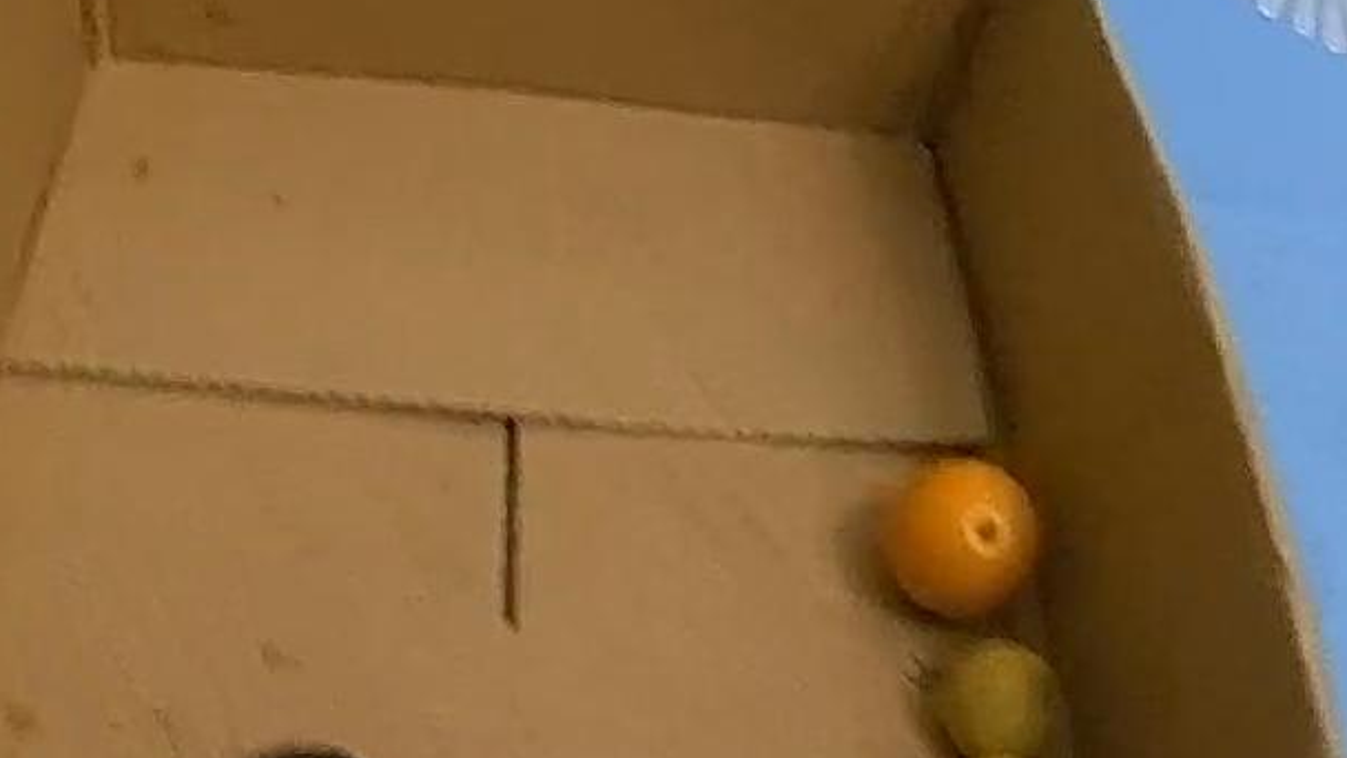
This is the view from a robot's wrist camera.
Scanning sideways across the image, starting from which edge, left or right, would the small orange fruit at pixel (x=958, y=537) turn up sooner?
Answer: right
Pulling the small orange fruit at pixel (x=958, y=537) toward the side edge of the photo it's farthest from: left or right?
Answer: left
